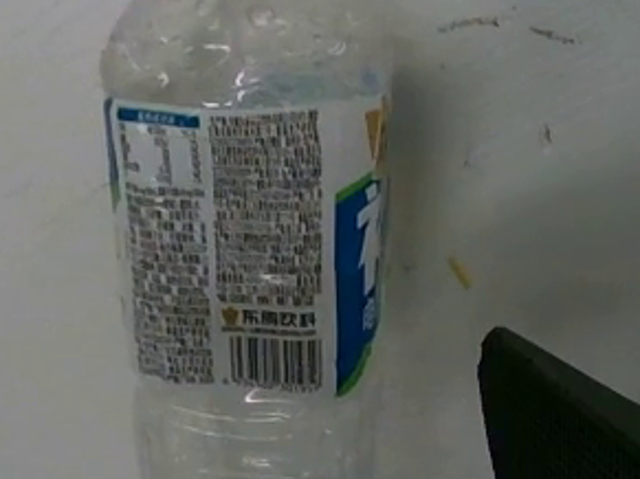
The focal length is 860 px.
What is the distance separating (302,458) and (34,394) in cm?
12.5

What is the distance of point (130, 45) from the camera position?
189 millimetres

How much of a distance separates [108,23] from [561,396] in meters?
0.182

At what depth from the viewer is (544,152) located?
23.9cm

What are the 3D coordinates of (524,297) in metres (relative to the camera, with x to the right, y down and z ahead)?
(0.059, 0.017, 0.253)

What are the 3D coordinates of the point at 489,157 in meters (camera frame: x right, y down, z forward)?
(0.046, -0.023, 0.242)

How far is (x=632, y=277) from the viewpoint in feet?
0.810

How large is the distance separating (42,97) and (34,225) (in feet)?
0.137

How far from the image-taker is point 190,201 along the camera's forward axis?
0.624ft

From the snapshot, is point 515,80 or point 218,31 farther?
point 515,80

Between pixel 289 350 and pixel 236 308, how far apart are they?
15 millimetres

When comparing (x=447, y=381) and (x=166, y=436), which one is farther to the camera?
(x=447, y=381)

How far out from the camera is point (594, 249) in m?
0.246

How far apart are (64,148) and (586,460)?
198mm

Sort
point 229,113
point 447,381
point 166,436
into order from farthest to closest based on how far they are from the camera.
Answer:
1. point 447,381
2. point 166,436
3. point 229,113

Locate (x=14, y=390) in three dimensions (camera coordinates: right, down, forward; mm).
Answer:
(-106, 52, 291)

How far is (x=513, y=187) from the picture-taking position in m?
0.244

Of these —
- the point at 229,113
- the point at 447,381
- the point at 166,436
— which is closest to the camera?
the point at 229,113

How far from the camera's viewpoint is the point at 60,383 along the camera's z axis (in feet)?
0.944

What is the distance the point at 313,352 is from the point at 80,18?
12.3cm

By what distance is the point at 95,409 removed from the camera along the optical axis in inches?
11.37

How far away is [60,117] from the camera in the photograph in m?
0.257

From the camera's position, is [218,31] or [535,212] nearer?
[218,31]
